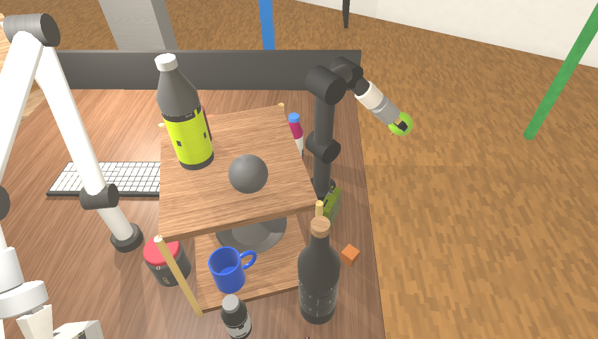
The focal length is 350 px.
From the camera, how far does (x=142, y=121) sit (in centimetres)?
121.4

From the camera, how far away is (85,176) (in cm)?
69.8

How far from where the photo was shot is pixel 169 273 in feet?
2.427

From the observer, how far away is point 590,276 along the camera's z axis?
5.043ft

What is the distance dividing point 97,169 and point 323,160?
48.2 cm

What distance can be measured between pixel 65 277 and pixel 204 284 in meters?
0.333

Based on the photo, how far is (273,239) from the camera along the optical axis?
82.7 centimetres

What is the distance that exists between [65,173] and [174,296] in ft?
1.816

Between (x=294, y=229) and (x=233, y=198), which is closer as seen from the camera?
(x=233, y=198)

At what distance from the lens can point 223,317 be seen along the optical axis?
0.639 m

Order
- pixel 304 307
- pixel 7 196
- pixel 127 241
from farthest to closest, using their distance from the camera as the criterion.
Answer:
1. pixel 127 241
2. pixel 304 307
3. pixel 7 196

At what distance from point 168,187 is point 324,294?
33.3cm

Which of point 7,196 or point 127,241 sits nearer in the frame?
point 7,196

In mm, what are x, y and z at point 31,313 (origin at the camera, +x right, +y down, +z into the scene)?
(-361, 193, 468)

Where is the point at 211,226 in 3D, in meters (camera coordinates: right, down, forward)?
(-0.138, 0.089, 0.547)

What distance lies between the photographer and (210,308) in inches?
28.78

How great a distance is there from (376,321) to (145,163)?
2.539ft

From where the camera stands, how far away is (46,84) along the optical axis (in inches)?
23.84

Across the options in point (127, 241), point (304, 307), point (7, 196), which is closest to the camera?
point (7, 196)

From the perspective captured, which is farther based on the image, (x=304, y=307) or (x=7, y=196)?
(x=304, y=307)

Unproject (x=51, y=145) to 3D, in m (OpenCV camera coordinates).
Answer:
(-0.811, -0.080, 1.136)

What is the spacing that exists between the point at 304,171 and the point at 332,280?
0.196 meters

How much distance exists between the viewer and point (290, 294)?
2.509 feet
